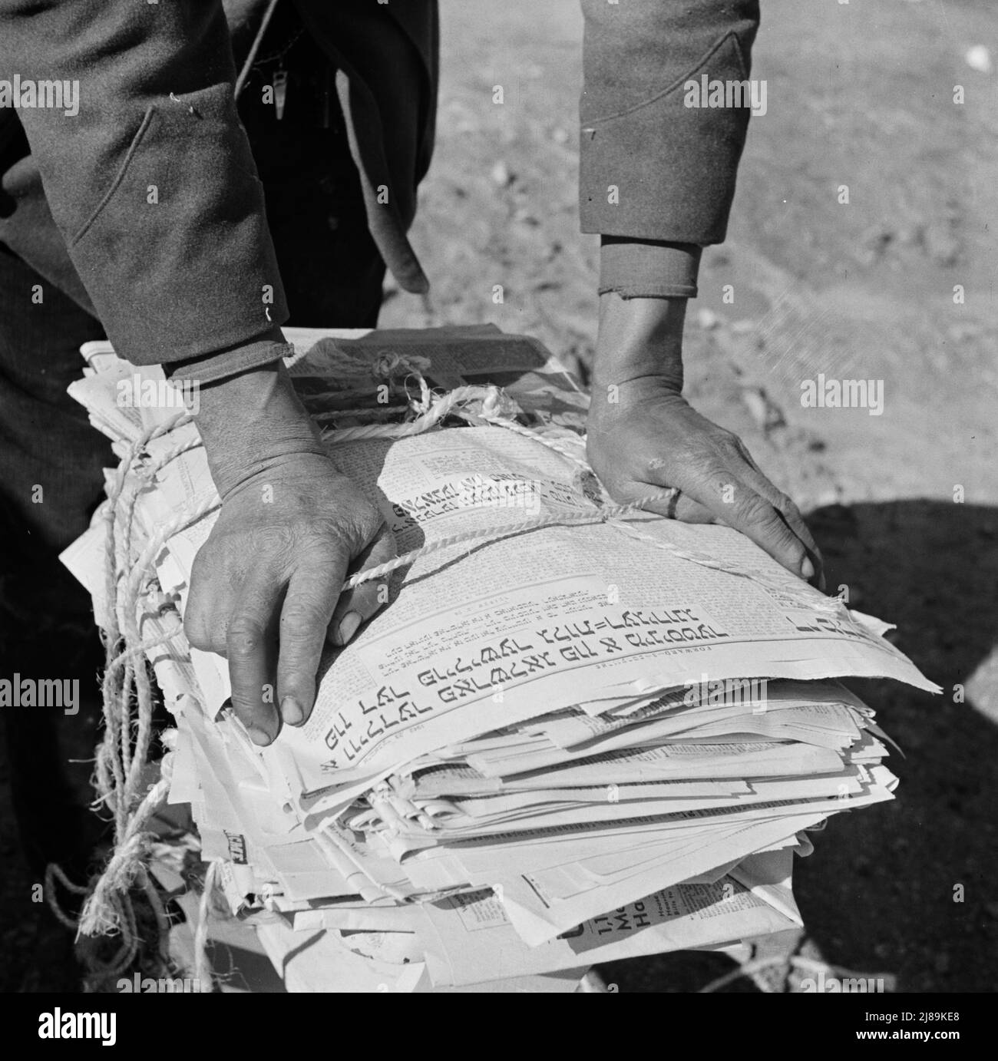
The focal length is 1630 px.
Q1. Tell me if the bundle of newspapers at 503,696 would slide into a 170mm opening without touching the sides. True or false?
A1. false

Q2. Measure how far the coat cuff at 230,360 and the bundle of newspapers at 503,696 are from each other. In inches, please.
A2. 9.5in

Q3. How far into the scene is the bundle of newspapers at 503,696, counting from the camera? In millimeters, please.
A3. 819mm

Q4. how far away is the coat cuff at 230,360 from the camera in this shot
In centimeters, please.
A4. 88.9cm

